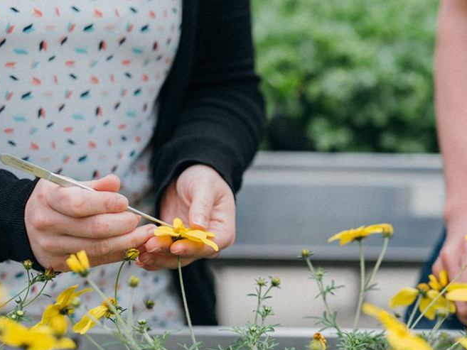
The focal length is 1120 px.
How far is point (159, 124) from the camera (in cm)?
112.1
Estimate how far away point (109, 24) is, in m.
1.004
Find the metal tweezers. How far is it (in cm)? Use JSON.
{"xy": [62, 182], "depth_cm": 86.2}
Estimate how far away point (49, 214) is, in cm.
85.9
